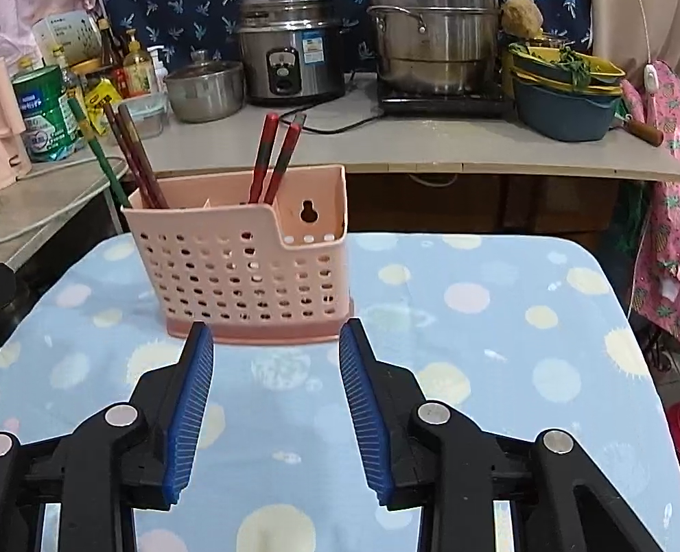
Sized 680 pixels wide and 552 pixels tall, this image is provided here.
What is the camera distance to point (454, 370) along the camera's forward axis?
1.153 feet

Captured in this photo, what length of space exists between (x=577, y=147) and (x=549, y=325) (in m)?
0.462

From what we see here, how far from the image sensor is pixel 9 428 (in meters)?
0.293

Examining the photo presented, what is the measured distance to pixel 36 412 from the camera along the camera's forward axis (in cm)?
31.3

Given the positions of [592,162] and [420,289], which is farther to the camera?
[592,162]

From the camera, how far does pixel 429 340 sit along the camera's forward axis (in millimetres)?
383

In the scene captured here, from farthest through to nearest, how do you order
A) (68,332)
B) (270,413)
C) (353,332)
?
(68,332)
(270,413)
(353,332)

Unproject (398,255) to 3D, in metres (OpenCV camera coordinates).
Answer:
(0.068, -0.023, 0.493)

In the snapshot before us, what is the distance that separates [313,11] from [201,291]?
0.729 m

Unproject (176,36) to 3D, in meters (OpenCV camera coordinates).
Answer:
(-0.482, -0.725, 1.072)

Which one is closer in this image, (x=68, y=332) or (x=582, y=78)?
(x=68, y=332)

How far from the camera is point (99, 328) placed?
0.409 meters

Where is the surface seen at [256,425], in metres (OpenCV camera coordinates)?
(-0.062, 0.120, 0.319)

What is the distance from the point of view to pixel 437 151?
65.7 centimetres

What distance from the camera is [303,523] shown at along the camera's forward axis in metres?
0.252

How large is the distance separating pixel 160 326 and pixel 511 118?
76.2 centimetres

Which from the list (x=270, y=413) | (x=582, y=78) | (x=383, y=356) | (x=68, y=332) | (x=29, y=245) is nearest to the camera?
(x=270, y=413)

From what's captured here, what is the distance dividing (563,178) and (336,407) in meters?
0.651

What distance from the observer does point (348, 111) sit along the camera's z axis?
85.2 cm

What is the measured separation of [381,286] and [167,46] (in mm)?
1126

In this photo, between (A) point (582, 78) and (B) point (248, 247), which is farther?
(A) point (582, 78)

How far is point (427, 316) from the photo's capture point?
0.409 metres

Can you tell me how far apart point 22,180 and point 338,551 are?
0.800 meters
